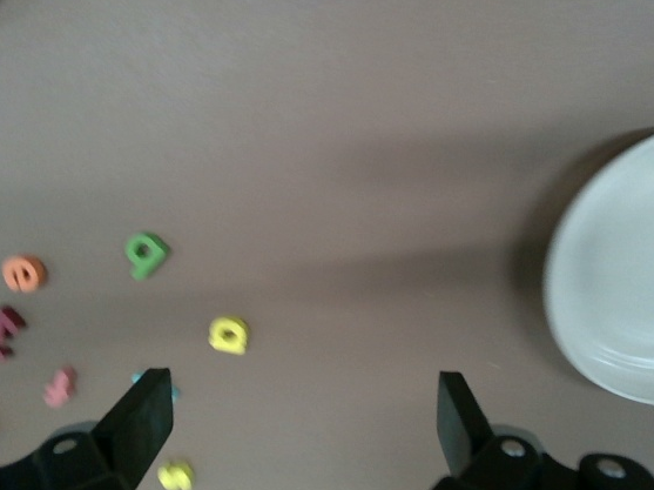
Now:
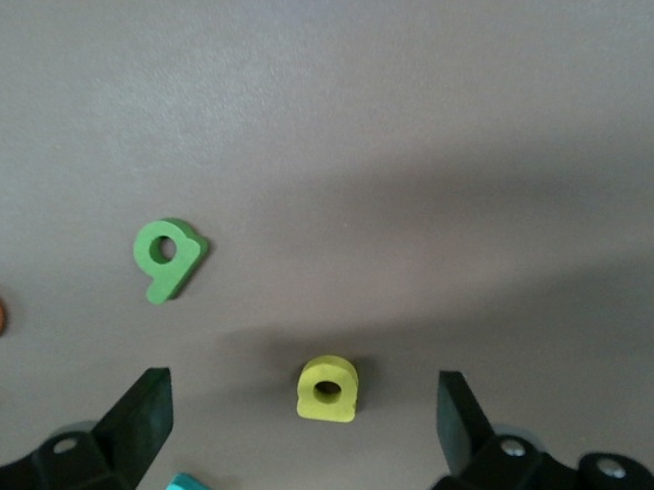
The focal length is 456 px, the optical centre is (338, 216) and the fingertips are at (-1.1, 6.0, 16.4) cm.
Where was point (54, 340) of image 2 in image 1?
[76, 292]
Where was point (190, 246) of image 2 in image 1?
[159, 251]
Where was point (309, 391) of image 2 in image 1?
[219, 335]
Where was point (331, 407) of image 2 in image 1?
[231, 345]
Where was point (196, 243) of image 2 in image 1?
[162, 250]
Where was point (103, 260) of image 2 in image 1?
[107, 251]
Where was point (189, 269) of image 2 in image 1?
[157, 263]
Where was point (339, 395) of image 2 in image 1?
[236, 339]
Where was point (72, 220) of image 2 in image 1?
[89, 225]
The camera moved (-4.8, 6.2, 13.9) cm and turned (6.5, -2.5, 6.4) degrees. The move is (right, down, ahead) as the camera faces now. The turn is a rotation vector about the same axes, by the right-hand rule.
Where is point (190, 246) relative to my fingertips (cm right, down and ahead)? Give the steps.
Match in image 1: (159, 251)
Lens distortion: small
With the camera's turn undone = (159, 251) rotated by (-6.5, 2.5, -6.4) degrees = (187, 321)
Shift in y = 321 - 246 = 75 px
Pixels from centre = 321 - 216 = 105 px
Depth = (focal length × move down - pixels from centre × move ahead) / shift = (456 × 6.2 - 105 × 13.9) / 75 = (2827.2 - 1459.5) / 75 = 1367.7 / 75 = 18.2 cm
Right of the camera = (x - centre x) × depth / focal length = (190 - 338) × 18.2 / 456 = -5.9 cm
Down from the camera = (y - centre y) × depth / focal length = (246 - 216) × 18.2 / 456 = 1.2 cm
From the fingertips = (right, down, depth) - fingertips = (-5.9, 1.2, 18.2) - (-1.1, 6.0, 16.4) = (-4.8, -4.8, 1.8) cm
Between the fingers? no
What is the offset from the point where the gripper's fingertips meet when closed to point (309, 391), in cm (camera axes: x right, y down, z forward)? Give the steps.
Match in image 1: (219, 335)
Lens distortion: small
With the camera's turn undone = (219, 335) rotated by (-6.5, 2.5, -6.4) degrees = (253, 403)
Shift in x = 253 - 309 = -56 px
Pixels from centre = 253 - 338 = -85 px
Depth = (focal length × move right - pixels from centre × move ahead) / shift = (456 × (-4.8) - (-85) × 13.9) / (-56) = (-2188.8 - (-1181.5)) / (-56) = -1007.3 / (-56) = 18.0 cm
Right of the camera = (x - centre x) × depth / focal length = (309 - 338) × 18.0 / 456 = -1.1 cm
Down from the camera = (y - centre y) × depth / focal length = (391 - 216) × 18.0 / 456 = 6.9 cm
From the fingertips = (right, down, depth) - fingertips = (-1.1, 6.9, 18.0) - (-1.1, 6.0, 16.4) = (0.0, 0.9, 1.6) cm
Between the fingers? maybe
